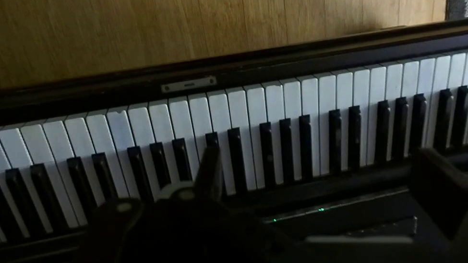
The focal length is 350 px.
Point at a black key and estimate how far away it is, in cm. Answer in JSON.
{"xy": [40, 177], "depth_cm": 41.0}
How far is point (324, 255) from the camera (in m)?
0.089
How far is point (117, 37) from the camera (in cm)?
108.9
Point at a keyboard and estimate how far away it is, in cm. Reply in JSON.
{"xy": [317, 112], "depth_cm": 46.2}
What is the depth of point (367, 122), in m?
0.486
